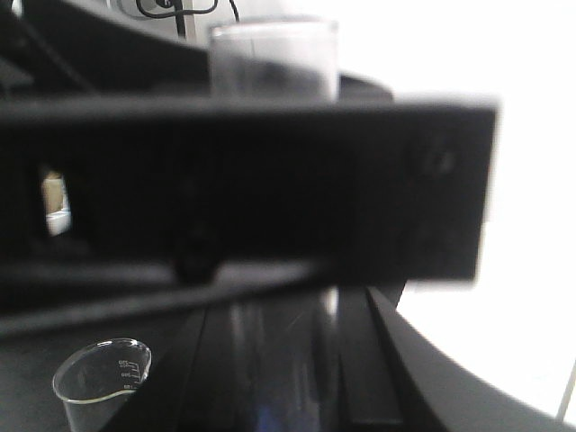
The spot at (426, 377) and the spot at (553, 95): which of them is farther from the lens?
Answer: spot at (553, 95)
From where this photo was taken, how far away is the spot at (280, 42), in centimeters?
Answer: 6
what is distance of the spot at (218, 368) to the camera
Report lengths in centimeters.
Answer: 8
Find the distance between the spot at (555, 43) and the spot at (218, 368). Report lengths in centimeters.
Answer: 60
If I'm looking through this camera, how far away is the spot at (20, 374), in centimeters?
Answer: 55
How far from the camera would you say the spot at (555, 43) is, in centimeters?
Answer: 53
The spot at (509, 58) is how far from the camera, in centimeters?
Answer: 57
